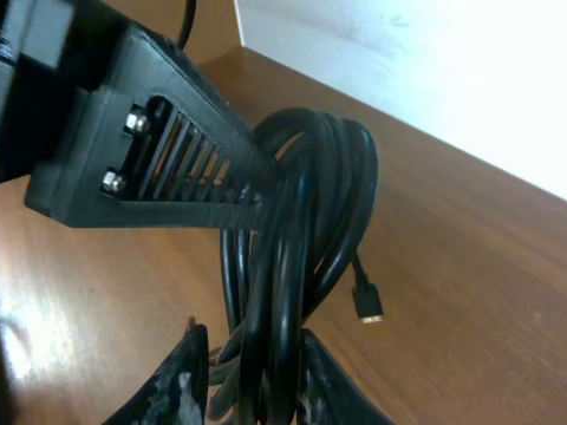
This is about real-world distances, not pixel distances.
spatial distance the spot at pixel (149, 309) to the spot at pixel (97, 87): 437 mm
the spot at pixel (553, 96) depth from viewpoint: 514 mm
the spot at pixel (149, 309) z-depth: 492 mm
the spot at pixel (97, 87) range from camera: 105 mm
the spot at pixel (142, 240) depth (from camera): 580 mm
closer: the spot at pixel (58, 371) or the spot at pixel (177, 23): the spot at pixel (58, 371)
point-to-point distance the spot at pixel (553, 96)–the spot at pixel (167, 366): 602 mm
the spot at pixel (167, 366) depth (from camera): 71 mm
